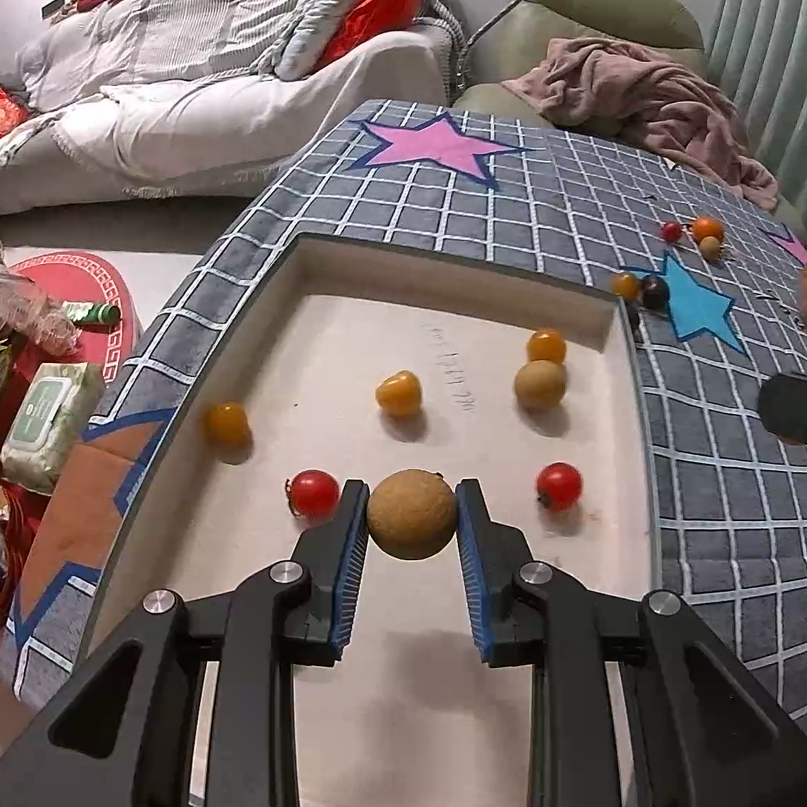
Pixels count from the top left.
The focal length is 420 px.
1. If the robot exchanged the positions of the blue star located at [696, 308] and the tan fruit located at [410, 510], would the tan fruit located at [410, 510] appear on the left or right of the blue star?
right
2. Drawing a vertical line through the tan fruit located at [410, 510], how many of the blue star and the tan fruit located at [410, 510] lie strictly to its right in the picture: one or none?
one
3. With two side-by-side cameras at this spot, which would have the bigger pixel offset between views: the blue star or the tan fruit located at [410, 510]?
the tan fruit
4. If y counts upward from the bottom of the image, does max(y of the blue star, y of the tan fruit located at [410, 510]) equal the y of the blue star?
yes
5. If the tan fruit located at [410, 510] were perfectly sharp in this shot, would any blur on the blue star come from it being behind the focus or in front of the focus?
behind the focus
